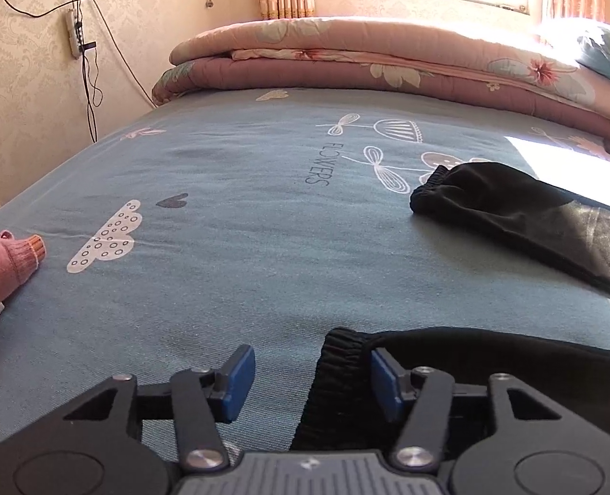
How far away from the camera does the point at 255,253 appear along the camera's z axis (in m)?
0.315

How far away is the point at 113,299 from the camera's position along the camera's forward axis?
0.274 metres

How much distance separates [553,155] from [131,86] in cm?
162.0

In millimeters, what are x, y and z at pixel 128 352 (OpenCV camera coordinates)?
(-130, 75, 231)

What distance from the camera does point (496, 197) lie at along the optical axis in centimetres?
35.5

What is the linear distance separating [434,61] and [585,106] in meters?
0.429

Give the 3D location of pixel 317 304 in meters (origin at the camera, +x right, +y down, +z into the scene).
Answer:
(0.009, 0.042, 0.263)

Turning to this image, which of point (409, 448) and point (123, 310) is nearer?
point (409, 448)

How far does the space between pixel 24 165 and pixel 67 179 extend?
735 mm

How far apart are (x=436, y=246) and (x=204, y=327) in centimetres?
21.1

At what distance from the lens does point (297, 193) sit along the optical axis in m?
0.395

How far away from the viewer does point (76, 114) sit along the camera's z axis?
1.113 meters

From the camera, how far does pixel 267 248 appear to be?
0.319 metres

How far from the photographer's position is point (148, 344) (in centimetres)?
23.8

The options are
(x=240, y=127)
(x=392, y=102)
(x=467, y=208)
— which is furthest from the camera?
(x=392, y=102)

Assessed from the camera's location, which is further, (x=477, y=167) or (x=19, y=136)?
(x=19, y=136)

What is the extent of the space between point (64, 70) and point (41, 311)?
4.026 ft

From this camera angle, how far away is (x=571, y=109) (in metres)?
0.682

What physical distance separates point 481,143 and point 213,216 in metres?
0.449

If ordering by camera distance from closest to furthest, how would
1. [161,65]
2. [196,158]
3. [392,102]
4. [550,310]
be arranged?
[550,310] < [196,158] < [392,102] < [161,65]

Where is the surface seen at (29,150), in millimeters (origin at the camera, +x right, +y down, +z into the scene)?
(-957, -356, 935)

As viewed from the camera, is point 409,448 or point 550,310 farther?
point 550,310

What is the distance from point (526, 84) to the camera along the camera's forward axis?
704 millimetres
